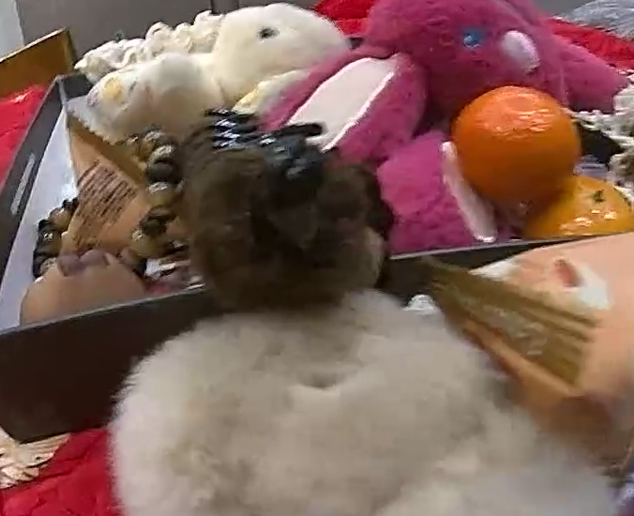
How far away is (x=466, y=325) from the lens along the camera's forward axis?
8.5 cm

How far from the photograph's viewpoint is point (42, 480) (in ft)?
0.426

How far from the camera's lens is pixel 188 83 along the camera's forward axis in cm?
20.4

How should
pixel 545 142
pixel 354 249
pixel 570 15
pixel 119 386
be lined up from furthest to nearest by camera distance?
pixel 570 15, pixel 545 142, pixel 119 386, pixel 354 249

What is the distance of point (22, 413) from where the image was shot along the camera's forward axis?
0.134 metres

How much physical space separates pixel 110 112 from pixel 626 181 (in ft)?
0.601

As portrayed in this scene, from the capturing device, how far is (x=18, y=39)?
133.4 centimetres

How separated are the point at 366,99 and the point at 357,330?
4.88 inches

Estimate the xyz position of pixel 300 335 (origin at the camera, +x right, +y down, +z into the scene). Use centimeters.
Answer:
(-0.3, 1.2, 9.0)

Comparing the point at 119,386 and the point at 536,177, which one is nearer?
the point at 119,386

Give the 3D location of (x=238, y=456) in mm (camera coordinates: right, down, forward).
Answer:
(-12, 29, 82)

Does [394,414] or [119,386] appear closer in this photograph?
[394,414]

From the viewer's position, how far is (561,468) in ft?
0.238

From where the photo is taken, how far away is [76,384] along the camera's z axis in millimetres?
133

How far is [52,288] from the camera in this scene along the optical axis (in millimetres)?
136

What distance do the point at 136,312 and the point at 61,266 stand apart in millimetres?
31

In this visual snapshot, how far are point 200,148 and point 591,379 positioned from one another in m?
0.124

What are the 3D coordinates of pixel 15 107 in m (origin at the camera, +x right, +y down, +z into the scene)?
(-0.206, -0.118, 0.359)

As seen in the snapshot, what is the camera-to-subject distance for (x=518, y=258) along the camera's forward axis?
9.4cm

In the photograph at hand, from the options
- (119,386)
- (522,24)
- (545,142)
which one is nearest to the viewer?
(119,386)

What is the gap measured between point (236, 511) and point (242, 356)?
25 millimetres

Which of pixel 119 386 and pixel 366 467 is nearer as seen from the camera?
pixel 366 467

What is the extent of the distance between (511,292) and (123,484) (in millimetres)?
73
